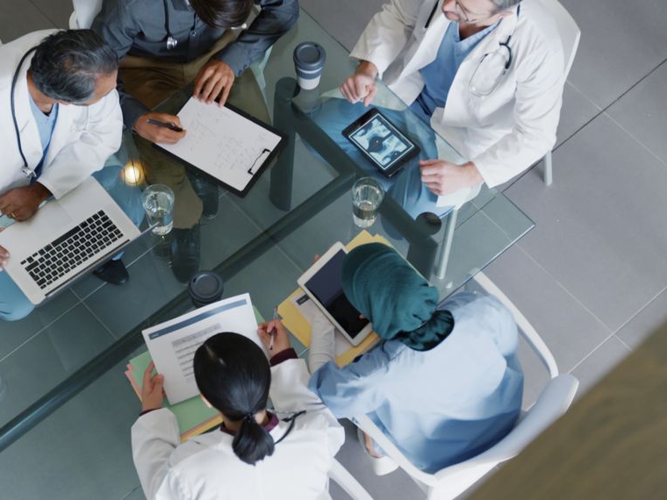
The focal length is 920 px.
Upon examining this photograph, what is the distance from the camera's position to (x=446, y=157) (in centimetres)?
259

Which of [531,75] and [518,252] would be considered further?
[518,252]

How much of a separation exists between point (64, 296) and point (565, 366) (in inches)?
67.1

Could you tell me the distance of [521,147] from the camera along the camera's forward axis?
2.61 metres

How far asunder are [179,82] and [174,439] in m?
1.14

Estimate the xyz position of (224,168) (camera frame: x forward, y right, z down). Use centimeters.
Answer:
(245, -29, -22)

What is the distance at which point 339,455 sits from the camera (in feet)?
9.60

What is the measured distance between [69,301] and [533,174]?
1859 mm

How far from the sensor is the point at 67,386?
2.25 m

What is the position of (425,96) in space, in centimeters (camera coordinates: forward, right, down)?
(289, 29, -48)

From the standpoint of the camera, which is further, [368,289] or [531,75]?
[531,75]

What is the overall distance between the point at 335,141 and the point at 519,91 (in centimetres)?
53

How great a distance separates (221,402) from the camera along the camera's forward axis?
1.96 m

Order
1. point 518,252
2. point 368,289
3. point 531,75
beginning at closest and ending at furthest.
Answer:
point 368,289
point 531,75
point 518,252

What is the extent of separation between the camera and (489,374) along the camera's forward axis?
2.18 meters

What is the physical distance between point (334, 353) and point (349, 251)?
0.86 feet

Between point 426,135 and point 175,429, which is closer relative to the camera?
point 175,429

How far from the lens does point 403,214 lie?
249 centimetres

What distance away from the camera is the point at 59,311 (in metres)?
2.29

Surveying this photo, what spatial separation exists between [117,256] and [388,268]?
2.34 feet

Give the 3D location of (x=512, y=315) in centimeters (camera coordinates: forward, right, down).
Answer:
(227, 43, 16)

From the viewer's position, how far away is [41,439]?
222 cm

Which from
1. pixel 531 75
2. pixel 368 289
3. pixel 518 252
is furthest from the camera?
pixel 518 252
